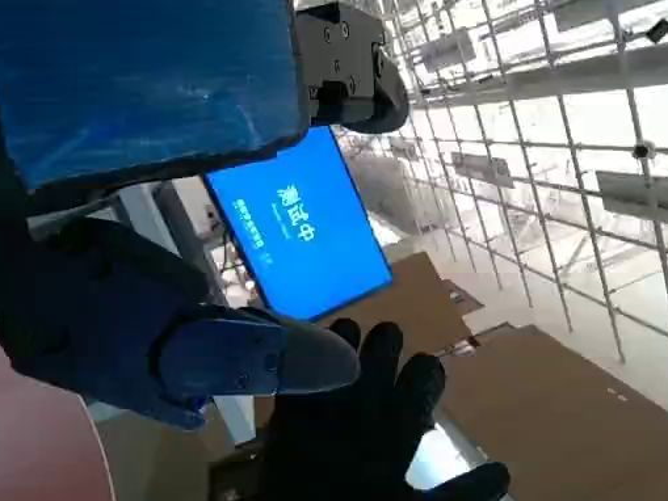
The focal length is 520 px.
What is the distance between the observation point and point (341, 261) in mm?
1297

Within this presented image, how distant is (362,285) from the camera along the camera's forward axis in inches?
52.41

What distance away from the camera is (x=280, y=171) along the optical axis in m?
1.212

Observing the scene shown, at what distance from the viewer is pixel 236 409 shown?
3.756 ft

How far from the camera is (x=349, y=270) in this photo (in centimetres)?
131.1

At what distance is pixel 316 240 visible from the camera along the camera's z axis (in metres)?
1.266

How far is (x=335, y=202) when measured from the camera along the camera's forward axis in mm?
1267

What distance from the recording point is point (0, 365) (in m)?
0.317
